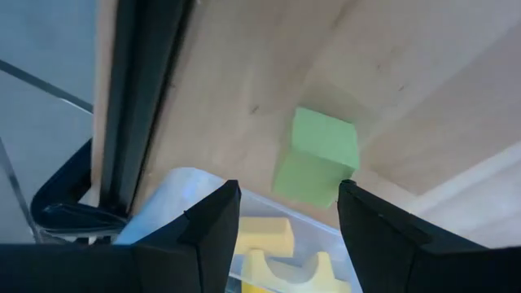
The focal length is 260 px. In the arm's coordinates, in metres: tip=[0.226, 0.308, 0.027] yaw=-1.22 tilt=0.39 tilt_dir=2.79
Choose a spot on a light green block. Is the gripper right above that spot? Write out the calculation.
Light green block: at (317, 155)
Where the gripper would land: (290, 182)
Error right in the picture ≈ 0.011 m
Error up in the picture ≈ 0.017 m
Picture right, in the arm's axes = (cos(yaw), sin(yaw)) = (cos(-1.22), sin(-1.22)) = (0.344, -0.939)
Picture up, in the arm's axes = (-sin(yaw), cos(yaw)) = (0.939, 0.344)
Move = error right * picture right + error up * picture up = 0.011 * (0.344, -0.939) + 0.017 * (0.939, 0.344) = (0.020, -0.004) m
New position = tip + move = (0.226, 0.308) + (0.020, -0.004) = (0.246, 0.304) m
Distance to move = sqrt(0.020^2 + (-0.004)^2) = 0.02040 m
Lined up (within 0.02 m)? 0.02040 >= 0.02, so no
